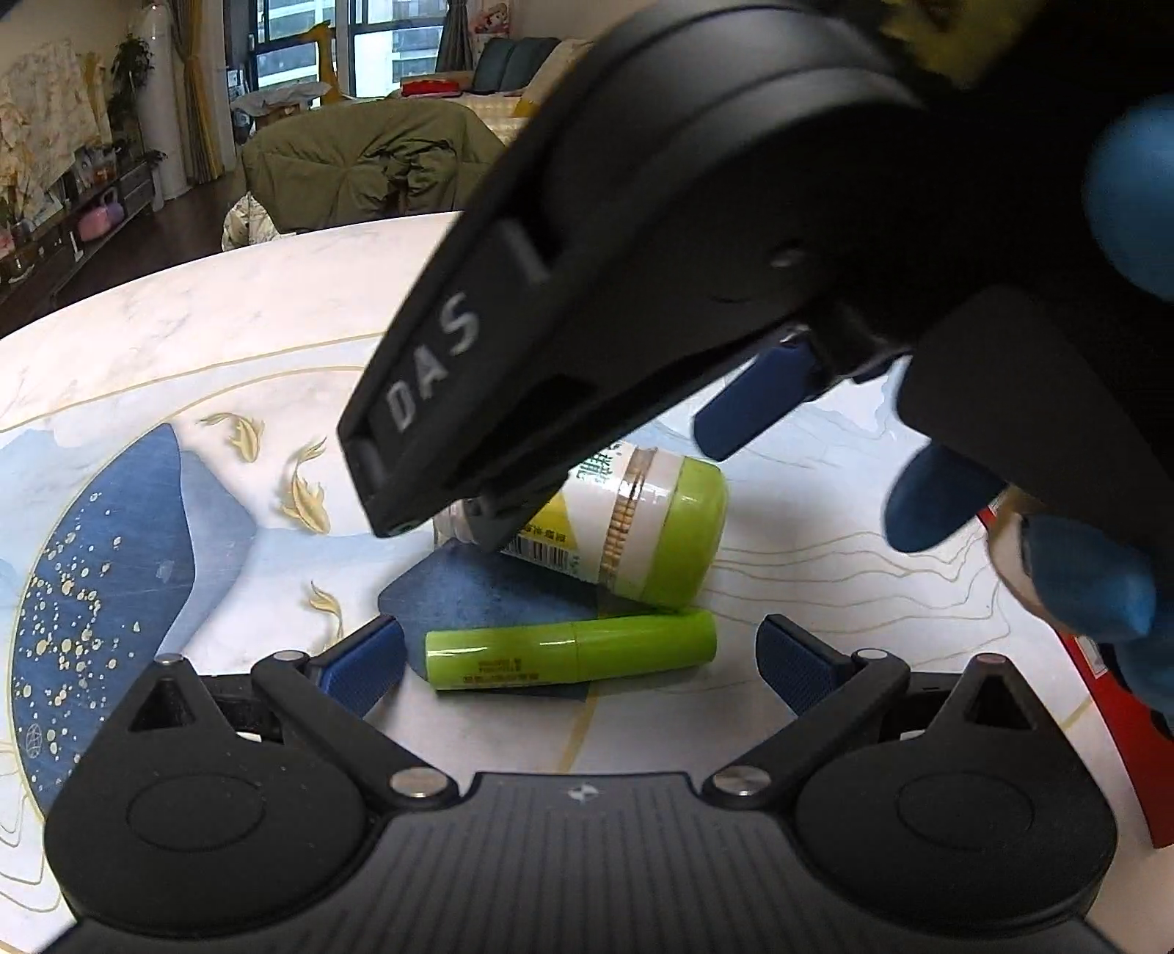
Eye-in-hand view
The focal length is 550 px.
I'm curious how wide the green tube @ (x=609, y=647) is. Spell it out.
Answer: seventeen millimetres
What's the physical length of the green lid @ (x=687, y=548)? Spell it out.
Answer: forty-one millimetres
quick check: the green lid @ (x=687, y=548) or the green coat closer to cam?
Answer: the green lid
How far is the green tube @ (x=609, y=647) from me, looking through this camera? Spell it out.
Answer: one hundred forty-four millimetres
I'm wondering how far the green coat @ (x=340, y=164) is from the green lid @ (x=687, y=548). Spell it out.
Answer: one thousand forty-one millimetres
